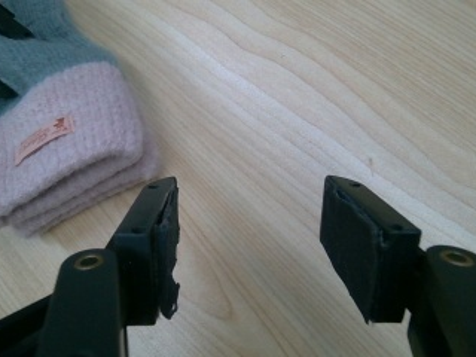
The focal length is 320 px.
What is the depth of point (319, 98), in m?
0.176
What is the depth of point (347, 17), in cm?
18.9
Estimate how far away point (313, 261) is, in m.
0.153
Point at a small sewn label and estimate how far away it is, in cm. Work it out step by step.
Location: (60, 128)
Edges: (15, 155), (71, 120)
Size in the image = sqrt((71 - 15)^2 + (155 - 120)^2) = 66 px
True size ≈ 3.0 cm
Distance from the camera = focal length * true size / size in the image = 320 * 3.0 / 66 = 14.5 cm
